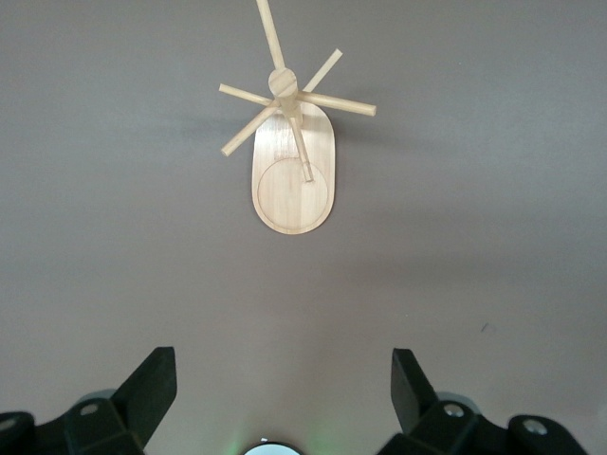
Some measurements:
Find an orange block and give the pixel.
I can't spot any orange block.

